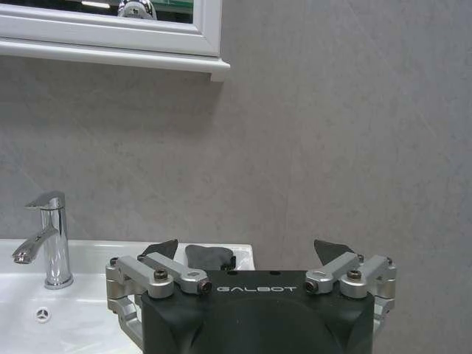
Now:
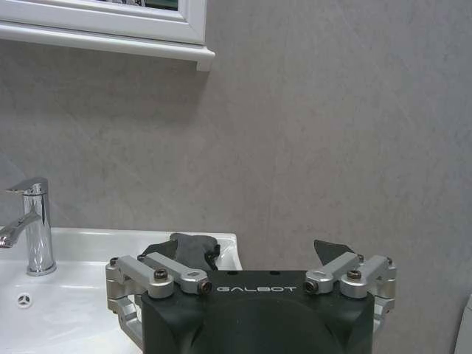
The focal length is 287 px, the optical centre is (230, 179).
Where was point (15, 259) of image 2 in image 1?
[33, 272]
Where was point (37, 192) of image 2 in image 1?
[55, 206]
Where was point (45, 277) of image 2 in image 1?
[62, 291]
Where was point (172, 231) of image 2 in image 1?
[188, 242]
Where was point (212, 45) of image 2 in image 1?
[226, 56]
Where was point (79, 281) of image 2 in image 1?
[96, 294]
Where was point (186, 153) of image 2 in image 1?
[200, 164]
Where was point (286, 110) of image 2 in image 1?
[301, 119]
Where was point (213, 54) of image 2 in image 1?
[228, 66]
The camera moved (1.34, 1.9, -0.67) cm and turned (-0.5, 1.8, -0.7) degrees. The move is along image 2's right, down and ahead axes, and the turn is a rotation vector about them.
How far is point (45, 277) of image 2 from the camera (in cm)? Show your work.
In image 1: (62, 291)
Lens distortion: small
With the camera's turn undone = (62, 291) rotated by (0.5, -1.8, 0.7) degrees = (49, 288)
Disparity in y = 288 - 277 = 11 px
Pixels from centre = 288 - 179 = 109 px
Depth = (focal length × move down - pixels from centre × move ahead) / disparity = (287 × 1.9 - 109 × (-0.67)) / 11 = (545.3 - (-73.03)) / 11 = 618.33 / 11 = 56.2 cm
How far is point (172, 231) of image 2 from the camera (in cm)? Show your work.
In image 1: (188, 242)
Lens distortion: small
With the camera's turn undone = (188, 242) rotated by (0.5, -1.8, 0.7) degrees = (178, 239)
Disparity in y = 239 - 231 = 8 px, too small to triangulate
Estimated depth ≈ 66.3 cm
